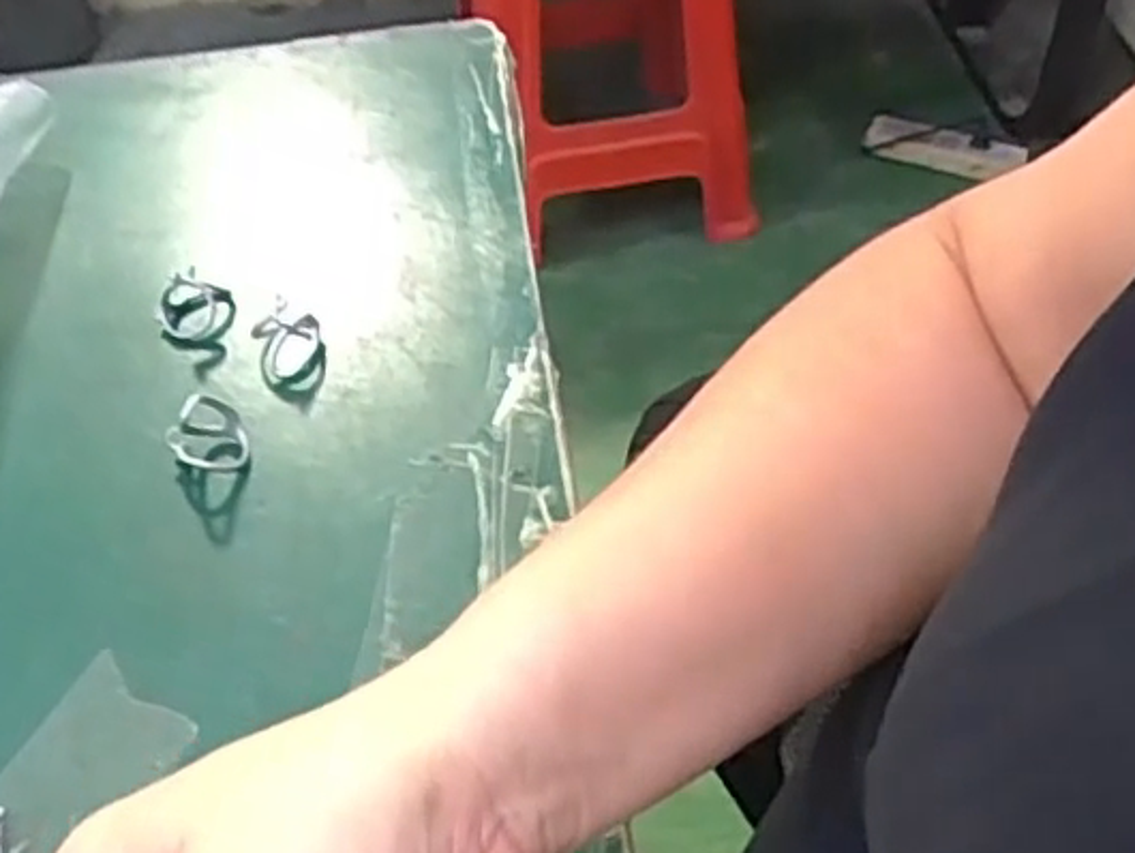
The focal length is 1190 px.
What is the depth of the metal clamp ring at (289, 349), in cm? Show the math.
Edges: (305, 313), (305, 396)
Real size ≈ 3.0 cm
Size in pixels = 396 - 313 = 83 px
Distance = focal length * real size / size in pixels = 1190 * 3.0 / 83 = 43.0 cm
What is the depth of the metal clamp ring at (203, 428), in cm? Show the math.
Edges: (165, 438), (249, 438)
Real size ≈ 2.8 cm
Size in pixels = 249 - 165 = 84 px
Distance = focal length * real size / size in pixels = 1190 * 2.8 / 84 = 39.7 cm
